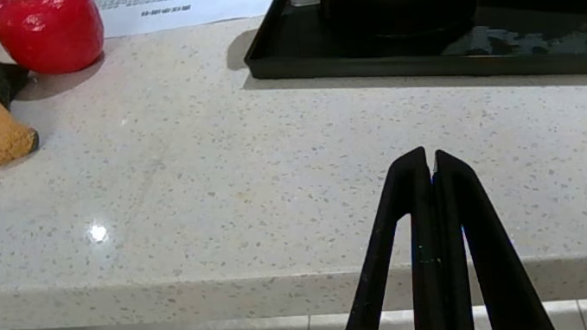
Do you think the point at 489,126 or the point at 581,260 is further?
the point at 489,126

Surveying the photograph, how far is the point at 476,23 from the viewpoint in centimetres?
45.3

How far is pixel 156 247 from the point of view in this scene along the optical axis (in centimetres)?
33.0

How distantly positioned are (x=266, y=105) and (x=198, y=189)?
90 millimetres

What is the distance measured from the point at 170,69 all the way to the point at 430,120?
8.67 inches

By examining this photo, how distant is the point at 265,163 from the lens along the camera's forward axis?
370 millimetres

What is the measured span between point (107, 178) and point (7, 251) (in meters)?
0.071

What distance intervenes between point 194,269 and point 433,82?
217mm

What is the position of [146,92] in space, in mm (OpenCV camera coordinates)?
(-111, -55, 458)

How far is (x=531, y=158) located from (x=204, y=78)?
25.8cm

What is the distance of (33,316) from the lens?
336 millimetres

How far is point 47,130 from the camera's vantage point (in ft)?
1.439

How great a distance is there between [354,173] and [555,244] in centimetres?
12.7

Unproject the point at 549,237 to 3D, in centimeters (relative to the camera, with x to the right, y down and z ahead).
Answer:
(13.7, 3.9, 28.3)

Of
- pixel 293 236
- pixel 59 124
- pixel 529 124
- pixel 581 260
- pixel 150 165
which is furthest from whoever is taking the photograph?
pixel 59 124

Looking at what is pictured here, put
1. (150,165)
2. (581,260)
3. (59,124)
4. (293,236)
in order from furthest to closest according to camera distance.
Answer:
(59,124) → (150,165) → (293,236) → (581,260)

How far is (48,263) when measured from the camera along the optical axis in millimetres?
336

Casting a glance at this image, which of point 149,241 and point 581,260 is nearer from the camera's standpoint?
point 581,260

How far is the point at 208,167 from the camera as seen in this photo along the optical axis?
376mm

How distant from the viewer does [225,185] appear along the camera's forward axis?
360 millimetres

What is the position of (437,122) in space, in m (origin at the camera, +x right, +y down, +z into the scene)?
(0.097, -0.029, 0.372)

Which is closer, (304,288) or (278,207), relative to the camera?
(304,288)

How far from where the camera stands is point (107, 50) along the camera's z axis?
0.518 m
